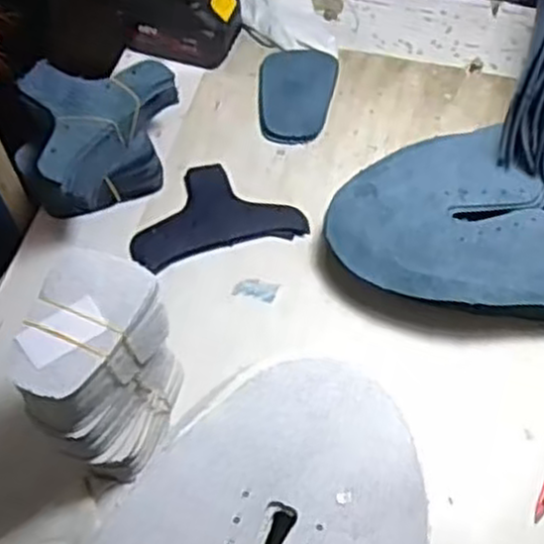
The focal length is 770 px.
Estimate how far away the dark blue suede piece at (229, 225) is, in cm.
68.0
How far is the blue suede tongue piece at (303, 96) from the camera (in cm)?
74.2
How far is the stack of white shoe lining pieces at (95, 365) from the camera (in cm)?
51.6
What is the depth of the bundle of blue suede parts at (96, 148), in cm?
65.0
